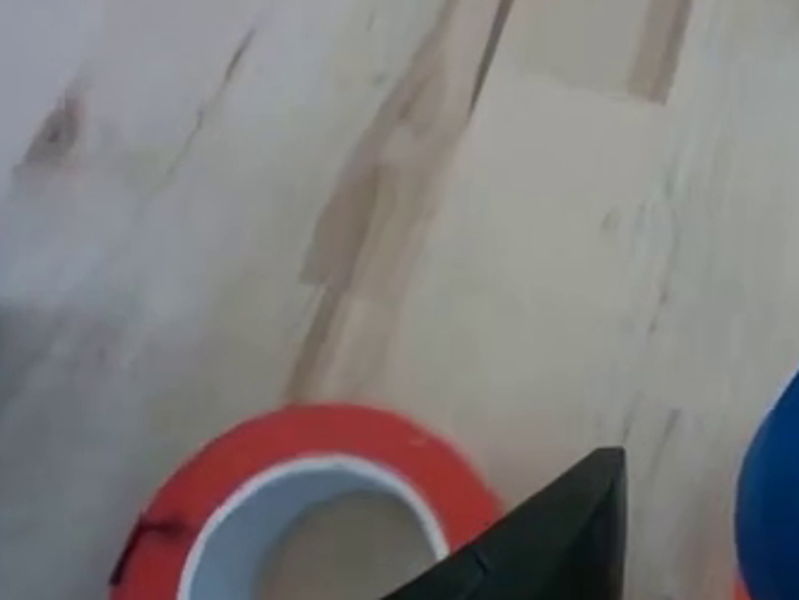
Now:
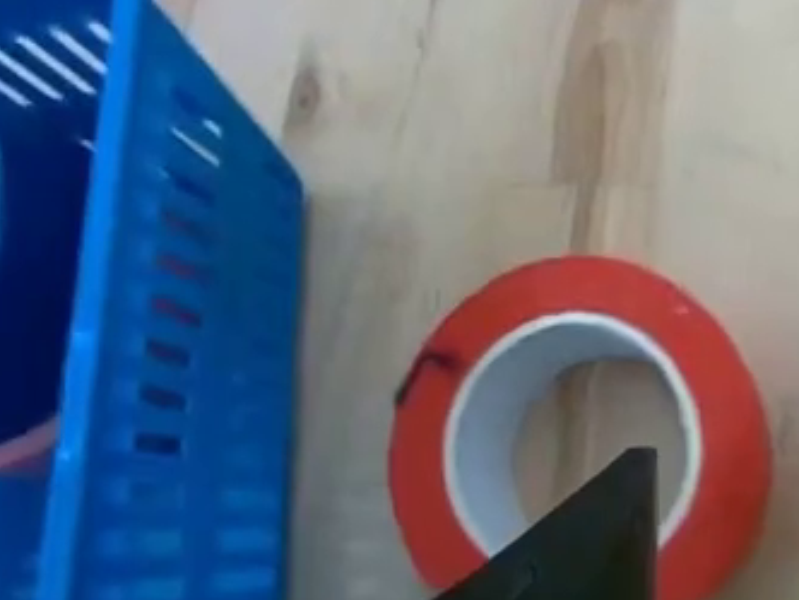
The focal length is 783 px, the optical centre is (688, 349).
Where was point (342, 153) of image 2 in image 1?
[86, 200]
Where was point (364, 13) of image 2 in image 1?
[150, 70]
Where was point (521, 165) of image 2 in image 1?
[274, 253]
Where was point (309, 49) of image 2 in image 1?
[78, 84]
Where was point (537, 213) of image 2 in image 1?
[280, 303]
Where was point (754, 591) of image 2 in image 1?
out of view
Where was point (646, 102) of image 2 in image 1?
[411, 222]
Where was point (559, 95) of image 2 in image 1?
[330, 196]
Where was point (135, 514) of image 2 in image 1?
out of view
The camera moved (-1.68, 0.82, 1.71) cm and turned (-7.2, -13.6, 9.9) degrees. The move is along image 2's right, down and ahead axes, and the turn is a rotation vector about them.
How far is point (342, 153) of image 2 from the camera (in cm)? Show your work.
In image 1: (86, 200)
Lens distortion: too large to triangulate
Depth ≈ 17.3 cm
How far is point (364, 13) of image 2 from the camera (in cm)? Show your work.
In image 1: (150, 70)
Lens distortion: small
Corrected for the turn = (150, 70) rotated by (7.2, 13.6, -9.9) degrees = (330, 73)
Disparity in y = 73 - 13 = 60 px
Pixels from centre = 73 - 349 = -276 px
Depth = (focal length * move down - pixels from centre * move ahead) / disparity = (783 * 0.82 - (-276) * 1.71) / 60 = (642.06 - (-471.96)) / 60 = 1114.02 / 60 = 18.6 cm
